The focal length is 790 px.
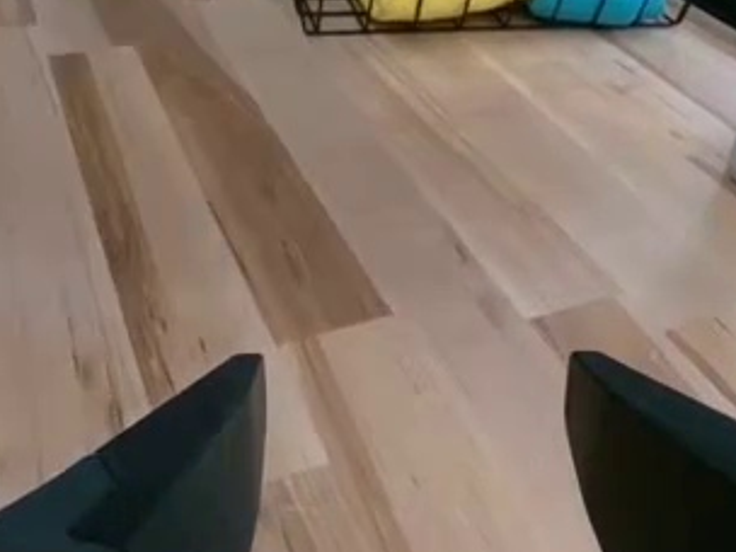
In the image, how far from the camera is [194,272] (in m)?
0.29

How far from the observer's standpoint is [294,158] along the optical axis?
34.8 centimetres

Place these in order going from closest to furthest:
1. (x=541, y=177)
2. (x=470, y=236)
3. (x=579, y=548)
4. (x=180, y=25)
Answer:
(x=579, y=548) < (x=470, y=236) < (x=541, y=177) < (x=180, y=25)

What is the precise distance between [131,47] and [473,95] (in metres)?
0.18

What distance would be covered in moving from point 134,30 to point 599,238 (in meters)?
0.28

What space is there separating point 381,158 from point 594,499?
27.0 centimetres

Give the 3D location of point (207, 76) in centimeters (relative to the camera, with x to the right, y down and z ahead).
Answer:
(-8.3, -10.2, 39.8)

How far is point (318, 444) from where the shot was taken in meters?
0.24

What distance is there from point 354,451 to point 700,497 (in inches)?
6.61

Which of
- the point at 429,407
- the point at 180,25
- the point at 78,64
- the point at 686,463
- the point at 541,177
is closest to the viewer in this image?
the point at 686,463

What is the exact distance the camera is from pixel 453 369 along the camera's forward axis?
0.26m

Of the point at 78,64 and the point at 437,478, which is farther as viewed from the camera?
the point at 78,64

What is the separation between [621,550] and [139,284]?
0.22 meters

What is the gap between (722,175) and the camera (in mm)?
371

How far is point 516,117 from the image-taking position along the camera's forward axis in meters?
0.39

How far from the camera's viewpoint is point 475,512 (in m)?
0.22

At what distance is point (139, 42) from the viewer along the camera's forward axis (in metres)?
0.42

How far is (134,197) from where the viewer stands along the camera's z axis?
0.32 meters

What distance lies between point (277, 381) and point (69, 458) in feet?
0.22

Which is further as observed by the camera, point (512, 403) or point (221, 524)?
point (512, 403)

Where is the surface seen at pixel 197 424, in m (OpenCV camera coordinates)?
(-0.018, 0.015, 0.081)

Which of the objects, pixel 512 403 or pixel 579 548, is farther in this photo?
pixel 512 403

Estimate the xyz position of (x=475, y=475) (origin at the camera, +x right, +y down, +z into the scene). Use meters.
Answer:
(0.031, 0.058, 0.233)
